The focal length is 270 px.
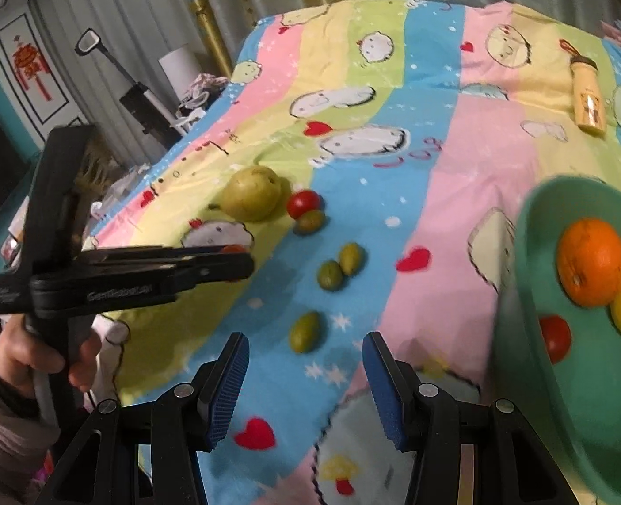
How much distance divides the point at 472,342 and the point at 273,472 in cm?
13.1

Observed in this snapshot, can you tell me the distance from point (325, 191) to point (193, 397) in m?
0.234

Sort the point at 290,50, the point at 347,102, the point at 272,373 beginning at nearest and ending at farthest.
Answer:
the point at 272,373, the point at 347,102, the point at 290,50

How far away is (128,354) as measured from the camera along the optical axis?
19.0cm

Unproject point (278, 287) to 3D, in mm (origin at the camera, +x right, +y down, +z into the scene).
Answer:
(-27, 29, 224)

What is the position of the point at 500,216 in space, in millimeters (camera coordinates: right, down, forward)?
(143, -29, 169)

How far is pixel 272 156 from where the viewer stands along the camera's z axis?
32.5 cm

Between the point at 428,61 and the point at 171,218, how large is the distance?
1.775 ft

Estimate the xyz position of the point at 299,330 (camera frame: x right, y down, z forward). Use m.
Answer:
(-0.007, 0.051, 0.176)

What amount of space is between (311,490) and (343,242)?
18.8 centimetres

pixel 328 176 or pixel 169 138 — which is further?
pixel 169 138

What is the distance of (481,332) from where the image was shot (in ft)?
0.403

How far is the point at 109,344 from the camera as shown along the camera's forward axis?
7.56 inches

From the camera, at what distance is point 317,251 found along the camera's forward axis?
238 millimetres

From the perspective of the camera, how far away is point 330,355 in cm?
17.1

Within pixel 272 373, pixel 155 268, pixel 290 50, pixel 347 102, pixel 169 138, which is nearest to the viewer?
pixel 155 268

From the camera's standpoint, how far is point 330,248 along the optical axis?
234 mm

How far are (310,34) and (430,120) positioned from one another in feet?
1.333

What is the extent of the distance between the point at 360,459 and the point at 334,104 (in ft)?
1.613

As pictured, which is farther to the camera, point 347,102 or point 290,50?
point 290,50

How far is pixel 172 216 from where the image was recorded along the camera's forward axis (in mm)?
320

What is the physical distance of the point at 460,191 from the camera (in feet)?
0.675

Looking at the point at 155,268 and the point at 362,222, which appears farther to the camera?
the point at 362,222
